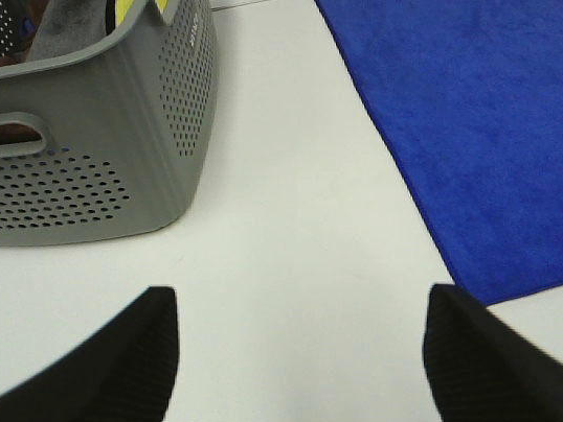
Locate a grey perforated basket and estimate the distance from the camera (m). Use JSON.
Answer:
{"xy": [125, 137], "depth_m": 0.366}

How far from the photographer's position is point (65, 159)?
370 millimetres

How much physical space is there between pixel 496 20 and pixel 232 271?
1.442ft

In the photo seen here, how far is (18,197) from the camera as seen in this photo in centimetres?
40.4

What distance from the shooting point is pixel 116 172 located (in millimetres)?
388

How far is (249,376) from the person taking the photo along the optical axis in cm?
37.6

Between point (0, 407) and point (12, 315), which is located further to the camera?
point (12, 315)

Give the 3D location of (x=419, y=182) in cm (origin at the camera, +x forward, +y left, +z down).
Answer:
(46.6, -12.5, -2.6)

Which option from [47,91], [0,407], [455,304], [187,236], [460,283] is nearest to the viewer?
[0,407]

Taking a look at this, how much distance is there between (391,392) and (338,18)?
1.524 ft

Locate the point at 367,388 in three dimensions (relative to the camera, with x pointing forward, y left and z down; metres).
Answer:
(0.361, -0.059, 0.121)

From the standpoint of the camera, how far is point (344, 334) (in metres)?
0.386

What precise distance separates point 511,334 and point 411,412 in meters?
0.281

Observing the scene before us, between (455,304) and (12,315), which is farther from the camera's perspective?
(12,315)

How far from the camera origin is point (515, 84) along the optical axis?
1.742 feet

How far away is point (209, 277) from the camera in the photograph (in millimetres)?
431

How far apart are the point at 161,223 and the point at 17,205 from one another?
4.33 inches

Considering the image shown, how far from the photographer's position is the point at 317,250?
434mm
